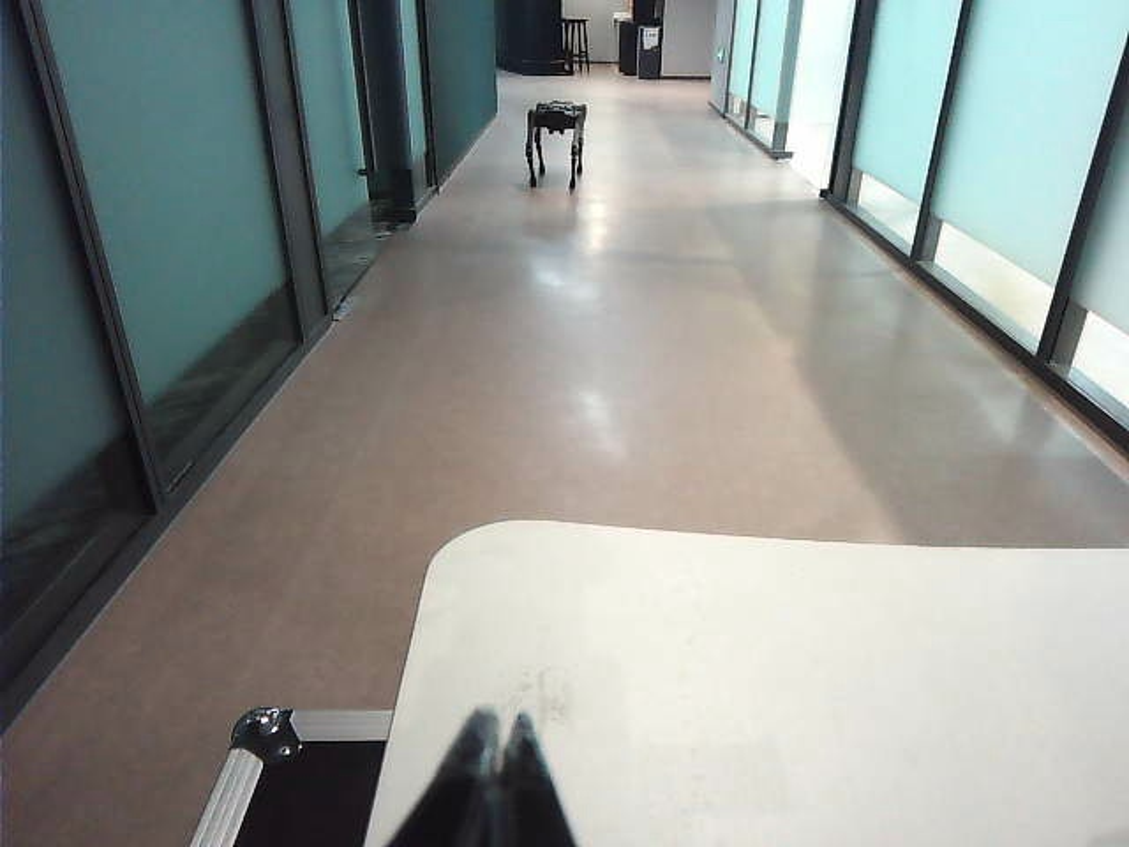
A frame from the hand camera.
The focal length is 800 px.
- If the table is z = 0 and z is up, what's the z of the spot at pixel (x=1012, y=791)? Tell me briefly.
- It's 0.0 cm up.
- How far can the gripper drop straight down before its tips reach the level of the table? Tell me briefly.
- The tips are 15.5 cm up.
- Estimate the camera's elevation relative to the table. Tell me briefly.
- The camera is at 23.1 cm.
